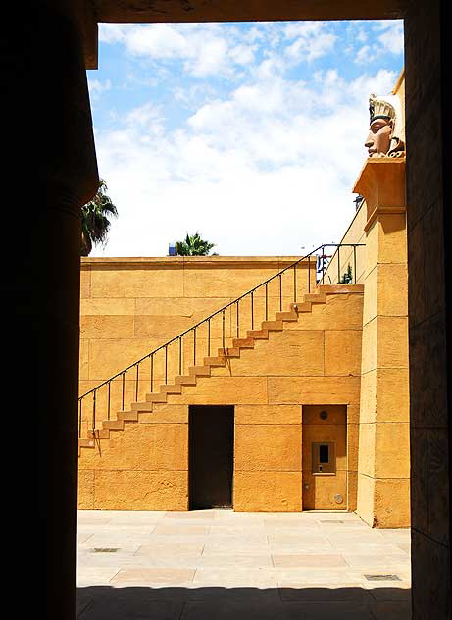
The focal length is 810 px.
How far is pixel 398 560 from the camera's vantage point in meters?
11.3

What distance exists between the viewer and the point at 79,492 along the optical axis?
1694cm

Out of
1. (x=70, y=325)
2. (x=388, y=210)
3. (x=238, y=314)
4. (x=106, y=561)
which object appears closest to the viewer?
(x=70, y=325)

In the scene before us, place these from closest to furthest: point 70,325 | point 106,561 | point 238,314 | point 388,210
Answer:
point 70,325, point 106,561, point 388,210, point 238,314

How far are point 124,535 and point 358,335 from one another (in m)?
6.36

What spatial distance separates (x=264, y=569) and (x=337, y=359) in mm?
6724

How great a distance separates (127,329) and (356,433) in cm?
631

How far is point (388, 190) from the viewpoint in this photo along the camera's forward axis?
15.1 m

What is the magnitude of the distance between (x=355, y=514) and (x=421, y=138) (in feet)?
37.0

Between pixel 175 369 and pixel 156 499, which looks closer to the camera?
pixel 156 499

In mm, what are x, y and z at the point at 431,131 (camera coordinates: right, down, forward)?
(1541, -1332, 6082)

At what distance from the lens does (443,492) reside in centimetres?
561

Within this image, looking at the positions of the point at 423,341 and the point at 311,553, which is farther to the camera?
the point at 311,553

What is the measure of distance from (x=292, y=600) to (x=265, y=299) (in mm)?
11223

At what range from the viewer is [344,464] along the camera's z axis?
16750mm

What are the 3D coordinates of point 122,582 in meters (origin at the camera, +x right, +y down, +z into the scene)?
(-1.28, 3.36, 10.03)

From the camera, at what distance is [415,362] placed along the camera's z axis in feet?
21.3

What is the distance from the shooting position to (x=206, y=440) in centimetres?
1744

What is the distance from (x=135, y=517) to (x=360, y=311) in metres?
6.15

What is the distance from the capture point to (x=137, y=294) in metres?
19.9

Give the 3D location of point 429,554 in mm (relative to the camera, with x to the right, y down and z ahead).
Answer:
(1499, 1798, 5973)

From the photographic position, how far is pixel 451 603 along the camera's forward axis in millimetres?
5359

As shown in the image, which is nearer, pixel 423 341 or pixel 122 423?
pixel 423 341
